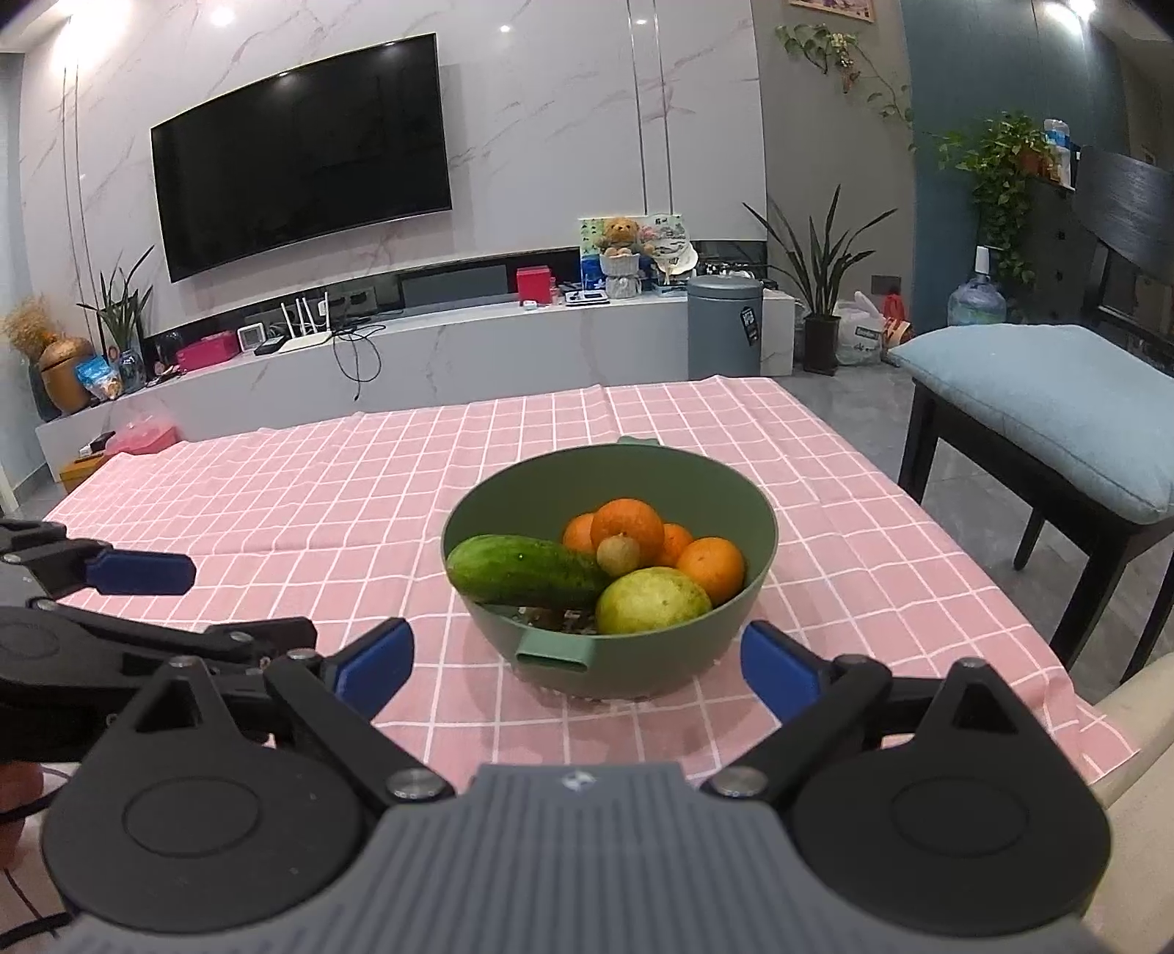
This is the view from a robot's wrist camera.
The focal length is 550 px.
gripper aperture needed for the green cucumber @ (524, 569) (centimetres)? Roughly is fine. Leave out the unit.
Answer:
3
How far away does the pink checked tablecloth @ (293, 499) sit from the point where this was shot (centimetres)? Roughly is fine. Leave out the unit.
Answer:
54
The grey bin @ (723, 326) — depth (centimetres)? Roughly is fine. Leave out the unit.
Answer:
160
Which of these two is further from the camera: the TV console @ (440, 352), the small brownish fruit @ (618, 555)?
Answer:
TV console
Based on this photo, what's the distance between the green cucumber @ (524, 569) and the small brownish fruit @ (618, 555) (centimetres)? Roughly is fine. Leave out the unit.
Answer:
7
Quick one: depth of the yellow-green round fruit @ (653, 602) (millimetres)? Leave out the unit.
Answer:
282
